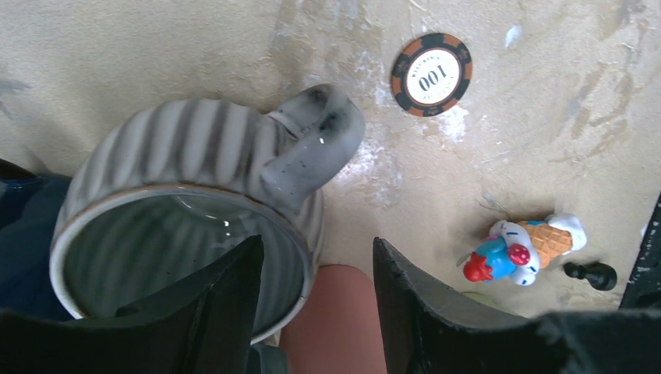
Q: A gripper starting at the camera moves straight at a fixed speed. Which of the black pawn or the poker chip near (431, 74) takes more time to reach? Answer in JSON.
A: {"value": "the black pawn"}
Q: If a tape measure were stretched from the ice-cream toy to the ribbed light grey mug, which way would it unroll in the image, right or left? Answer in JSON.
A: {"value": "left"}
Q: The ice-cream toy sits toward which compass direction, west or east, if this photo was taken with the camera level and looking south? Answer in JSON.
A: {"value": "west"}
Q: To get the poker chip near (431, 74) centred in the shot as soon as possible, should the camera turn left or right? Answer in JSON.
A: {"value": "right"}
Q: Hit the poker chip near (431, 74) from its right side, as seen in the image: would it move toward the picture's middle? Answer in JSON.
A: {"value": "yes"}
Q: Judging by the camera image, is 'the gripper is not to the right of the black pawn' true or false? Answer in JSON.
A: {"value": "true"}
